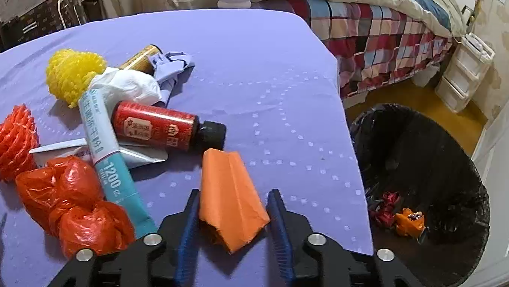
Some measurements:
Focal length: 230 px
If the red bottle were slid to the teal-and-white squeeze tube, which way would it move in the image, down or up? down
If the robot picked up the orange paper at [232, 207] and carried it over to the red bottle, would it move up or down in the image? up
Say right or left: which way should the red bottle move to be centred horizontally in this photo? right
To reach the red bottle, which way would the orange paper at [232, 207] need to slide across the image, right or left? left
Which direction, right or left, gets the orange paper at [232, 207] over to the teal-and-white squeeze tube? left
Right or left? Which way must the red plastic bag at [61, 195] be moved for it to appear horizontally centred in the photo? right
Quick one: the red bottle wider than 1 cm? Yes.
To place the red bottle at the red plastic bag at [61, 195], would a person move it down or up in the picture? down
